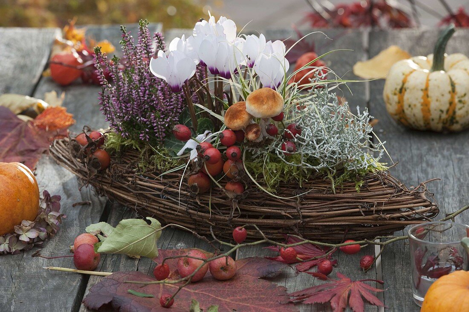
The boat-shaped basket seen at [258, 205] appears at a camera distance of 776 mm.
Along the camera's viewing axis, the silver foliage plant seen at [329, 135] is 777 mm out.
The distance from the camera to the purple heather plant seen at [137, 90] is 826 mm.
